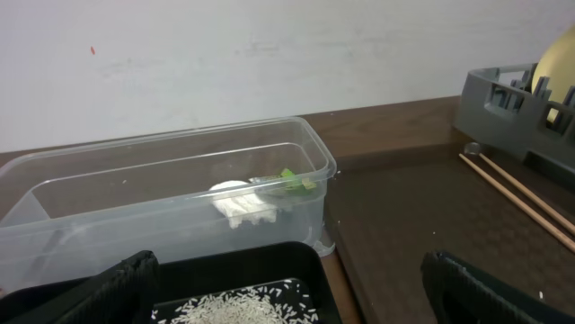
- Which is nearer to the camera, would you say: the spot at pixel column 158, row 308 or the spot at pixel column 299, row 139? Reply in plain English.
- I'd say the spot at pixel column 158, row 308.
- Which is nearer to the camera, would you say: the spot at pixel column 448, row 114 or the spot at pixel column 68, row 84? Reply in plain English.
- I'd say the spot at pixel column 68, row 84.
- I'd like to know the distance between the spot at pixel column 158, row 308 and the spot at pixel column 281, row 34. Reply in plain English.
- approx 47.3 centimetres
